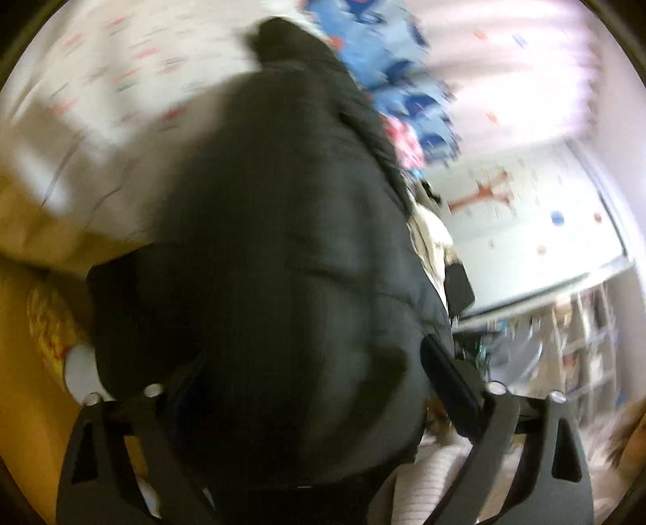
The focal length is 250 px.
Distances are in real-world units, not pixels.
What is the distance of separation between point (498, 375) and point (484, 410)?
1.157 m

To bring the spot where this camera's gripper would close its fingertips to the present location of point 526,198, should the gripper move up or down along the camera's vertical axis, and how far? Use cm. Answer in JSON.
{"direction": "up", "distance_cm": 61.2}

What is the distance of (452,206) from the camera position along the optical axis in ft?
5.936

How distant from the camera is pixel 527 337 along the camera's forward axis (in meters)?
0.869

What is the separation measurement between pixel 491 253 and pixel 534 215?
20.48 inches

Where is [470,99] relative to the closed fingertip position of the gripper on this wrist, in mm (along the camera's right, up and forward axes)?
(907, 1098, 936)

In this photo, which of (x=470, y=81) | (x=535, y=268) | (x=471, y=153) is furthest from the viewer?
(x=471, y=153)

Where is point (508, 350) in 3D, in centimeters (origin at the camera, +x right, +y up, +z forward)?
(86.5, -37.5, 88.1)

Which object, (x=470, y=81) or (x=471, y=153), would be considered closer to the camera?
(x=470, y=81)

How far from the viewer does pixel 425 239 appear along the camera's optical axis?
990 mm

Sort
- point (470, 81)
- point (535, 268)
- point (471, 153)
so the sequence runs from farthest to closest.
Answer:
point (471, 153)
point (535, 268)
point (470, 81)

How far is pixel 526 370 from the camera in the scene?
76.1cm

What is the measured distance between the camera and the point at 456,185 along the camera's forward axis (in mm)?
1815

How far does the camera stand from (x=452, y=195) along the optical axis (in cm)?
182.2

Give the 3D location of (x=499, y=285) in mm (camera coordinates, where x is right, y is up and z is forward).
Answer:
(1266, -110, 1468)

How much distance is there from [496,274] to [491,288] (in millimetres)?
112

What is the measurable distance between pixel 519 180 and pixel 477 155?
433mm

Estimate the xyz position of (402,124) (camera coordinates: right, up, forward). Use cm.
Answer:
(46.8, 86.9, 124.2)

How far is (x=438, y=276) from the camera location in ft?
3.374

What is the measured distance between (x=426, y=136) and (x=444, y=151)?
0.783ft

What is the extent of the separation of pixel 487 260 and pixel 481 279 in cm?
15.6

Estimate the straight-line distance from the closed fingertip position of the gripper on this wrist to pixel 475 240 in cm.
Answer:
193.6

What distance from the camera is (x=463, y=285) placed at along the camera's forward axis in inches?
59.52

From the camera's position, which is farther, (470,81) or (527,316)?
(527,316)

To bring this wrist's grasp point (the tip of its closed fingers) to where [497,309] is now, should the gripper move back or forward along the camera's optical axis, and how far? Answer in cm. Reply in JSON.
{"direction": "forward", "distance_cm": 128.6}

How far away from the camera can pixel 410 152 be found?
1.267m

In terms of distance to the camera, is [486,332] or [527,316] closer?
[486,332]
